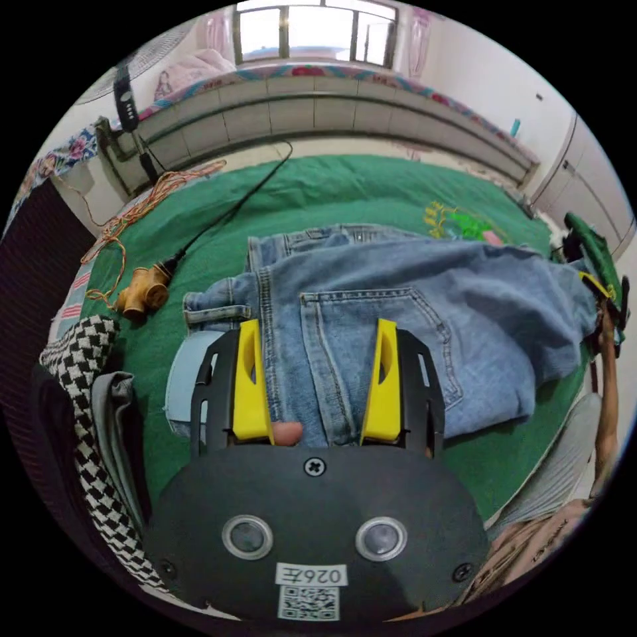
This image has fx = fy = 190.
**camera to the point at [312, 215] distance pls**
About 32cm.

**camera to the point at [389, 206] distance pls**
About 34cm.

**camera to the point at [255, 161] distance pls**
About 42cm.

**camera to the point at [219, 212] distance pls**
About 32cm.

